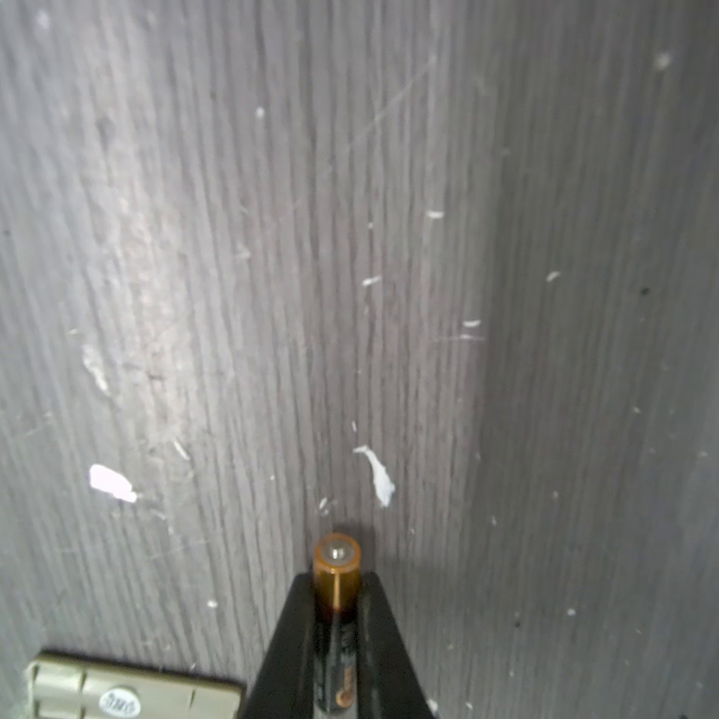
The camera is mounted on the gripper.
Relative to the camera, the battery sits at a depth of 88 mm.
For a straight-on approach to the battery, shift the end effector 1 mm to the right and 14 mm up.
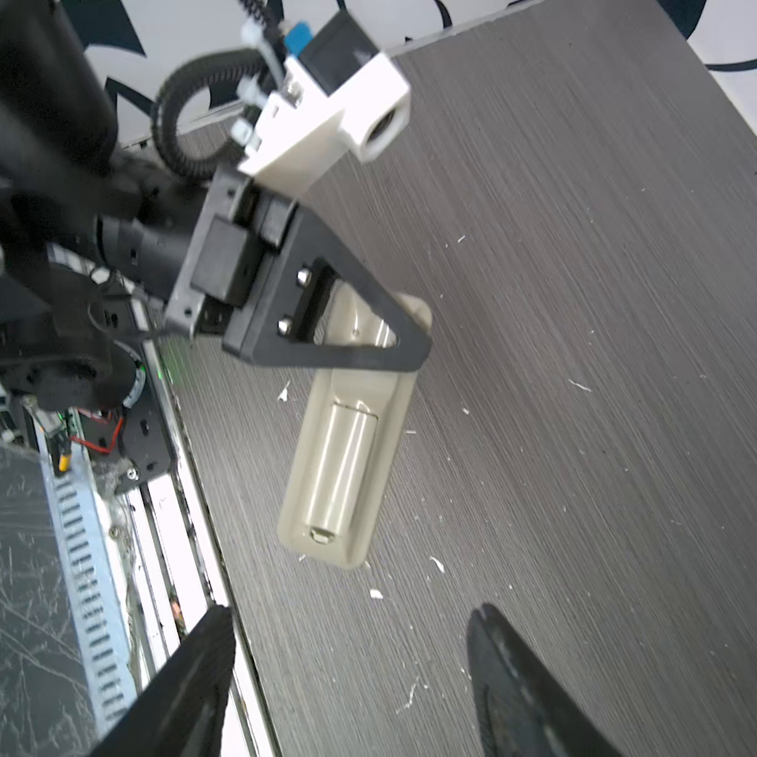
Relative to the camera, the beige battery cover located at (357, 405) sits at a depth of 200 mm.
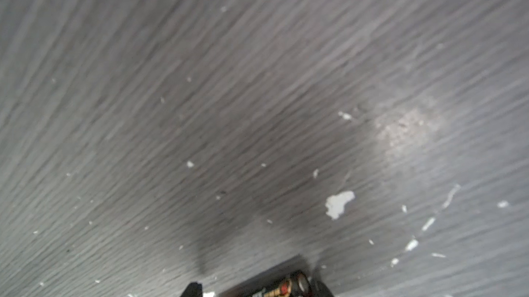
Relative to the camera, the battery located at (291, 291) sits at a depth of 90 mm.
